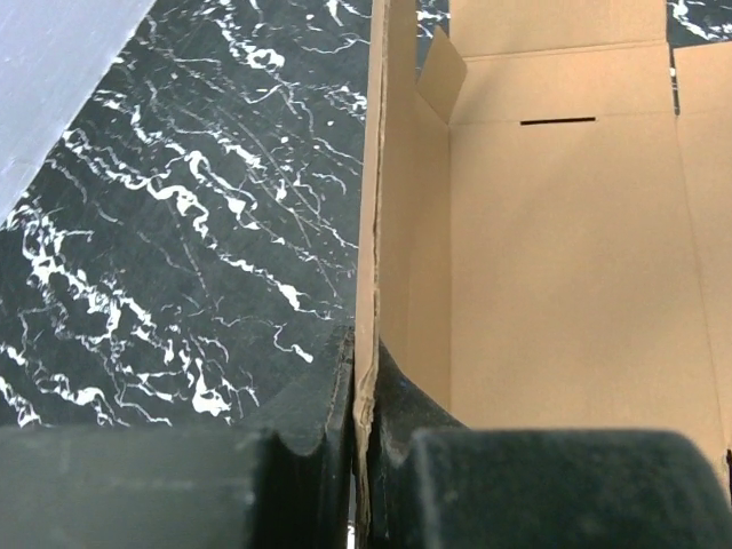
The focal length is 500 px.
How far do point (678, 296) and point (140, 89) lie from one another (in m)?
0.564

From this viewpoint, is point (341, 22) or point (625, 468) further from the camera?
point (341, 22)

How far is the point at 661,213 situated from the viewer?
36.9 centimetres

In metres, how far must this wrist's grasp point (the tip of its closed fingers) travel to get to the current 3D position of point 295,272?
0.315

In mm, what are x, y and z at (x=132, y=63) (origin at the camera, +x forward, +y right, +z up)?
(563, -268, 242)

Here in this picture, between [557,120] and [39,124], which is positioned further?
[39,124]

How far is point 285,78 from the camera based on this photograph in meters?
0.503

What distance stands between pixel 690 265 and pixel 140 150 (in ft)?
1.733

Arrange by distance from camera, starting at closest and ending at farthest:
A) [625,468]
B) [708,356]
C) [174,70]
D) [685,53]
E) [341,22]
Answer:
[625,468], [708,356], [685,53], [341,22], [174,70]

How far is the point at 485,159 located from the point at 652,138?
12.8 centimetres

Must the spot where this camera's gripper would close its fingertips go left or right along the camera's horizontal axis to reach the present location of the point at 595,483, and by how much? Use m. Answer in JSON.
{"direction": "right", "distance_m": 0.017}

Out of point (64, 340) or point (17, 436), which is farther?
point (64, 340)

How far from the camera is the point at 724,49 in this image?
0.393 meters

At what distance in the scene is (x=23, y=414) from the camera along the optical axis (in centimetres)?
50.9

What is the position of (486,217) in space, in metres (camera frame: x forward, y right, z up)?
(0.395, 0.096, 0.045)

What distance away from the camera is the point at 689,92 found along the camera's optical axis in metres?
0.387

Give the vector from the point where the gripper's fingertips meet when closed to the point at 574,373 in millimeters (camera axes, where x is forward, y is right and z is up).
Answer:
(201, 151, -51)

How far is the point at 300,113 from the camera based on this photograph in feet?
1.606

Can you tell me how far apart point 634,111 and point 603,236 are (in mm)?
107

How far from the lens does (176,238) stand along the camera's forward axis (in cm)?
50.0

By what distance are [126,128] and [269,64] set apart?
7.03 inches

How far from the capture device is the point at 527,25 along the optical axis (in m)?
0.435

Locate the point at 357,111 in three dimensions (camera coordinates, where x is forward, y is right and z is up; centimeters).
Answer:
(47.3, -0.8, 15.5)

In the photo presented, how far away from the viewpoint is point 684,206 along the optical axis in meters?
0.366

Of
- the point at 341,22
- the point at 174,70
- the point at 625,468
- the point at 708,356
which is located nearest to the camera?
the point at 625,468

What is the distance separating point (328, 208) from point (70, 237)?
11.82 inches

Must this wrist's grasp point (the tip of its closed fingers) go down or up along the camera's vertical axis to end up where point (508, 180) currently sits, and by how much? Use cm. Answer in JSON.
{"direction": "up", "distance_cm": 9.5}
